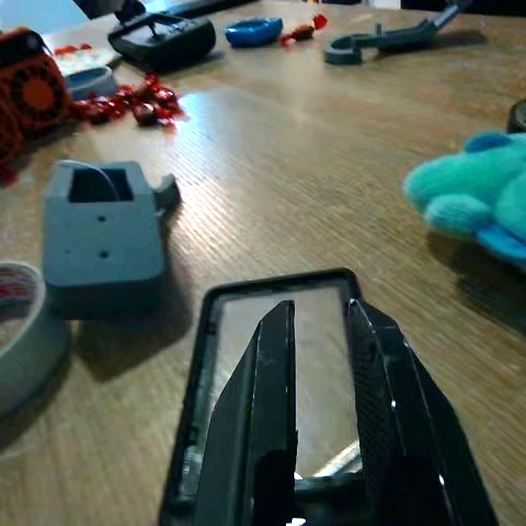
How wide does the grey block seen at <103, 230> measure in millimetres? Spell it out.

Forty-eight millimetres.

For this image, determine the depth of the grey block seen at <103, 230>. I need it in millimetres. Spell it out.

One hundred eighty-five millimetres.

